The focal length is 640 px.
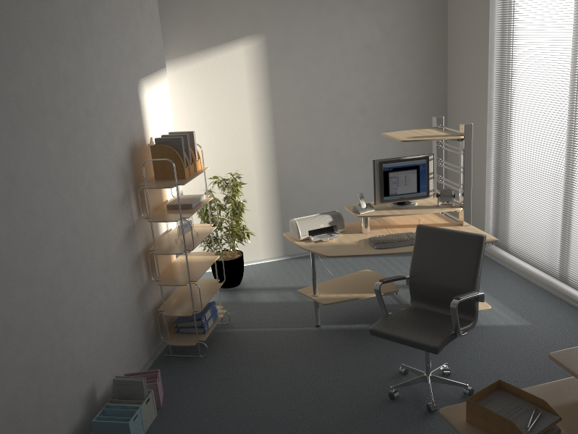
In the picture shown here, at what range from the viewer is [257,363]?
482cm

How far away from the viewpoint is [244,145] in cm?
652

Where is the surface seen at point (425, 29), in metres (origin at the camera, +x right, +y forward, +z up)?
(1.42, 6.70, 1.94)

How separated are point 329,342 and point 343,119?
2624 millimetres

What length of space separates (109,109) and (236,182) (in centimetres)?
191

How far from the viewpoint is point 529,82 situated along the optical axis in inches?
221

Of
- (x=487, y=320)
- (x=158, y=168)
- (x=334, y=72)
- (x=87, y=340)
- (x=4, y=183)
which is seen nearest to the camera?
(x=4, y=183)

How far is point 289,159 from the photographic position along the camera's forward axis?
668 centimetres

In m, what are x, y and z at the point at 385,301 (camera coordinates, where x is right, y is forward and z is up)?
(0.86, 5.69, -0.76)

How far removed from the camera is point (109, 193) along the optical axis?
439cm

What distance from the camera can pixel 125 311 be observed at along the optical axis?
458 centimetres

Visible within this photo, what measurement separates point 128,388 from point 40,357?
722 mm

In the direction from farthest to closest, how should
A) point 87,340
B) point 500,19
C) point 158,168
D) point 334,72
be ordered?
1. point 334,72
2. point 500,19
3. point 158,168
4. point 87,340

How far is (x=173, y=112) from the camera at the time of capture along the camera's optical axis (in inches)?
246

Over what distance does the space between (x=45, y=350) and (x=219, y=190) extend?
2933 mm

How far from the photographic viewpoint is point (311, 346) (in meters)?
5.00

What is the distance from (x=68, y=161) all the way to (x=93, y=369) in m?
1.34

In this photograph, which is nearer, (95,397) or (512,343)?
(95,397)

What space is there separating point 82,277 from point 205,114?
8.97 feet

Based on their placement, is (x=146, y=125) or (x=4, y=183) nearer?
(x=4, y=183)

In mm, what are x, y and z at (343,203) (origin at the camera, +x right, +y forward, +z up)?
(598, 6969, 148)

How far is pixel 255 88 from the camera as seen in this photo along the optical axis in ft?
21.0

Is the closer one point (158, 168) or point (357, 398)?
point (357, 398)
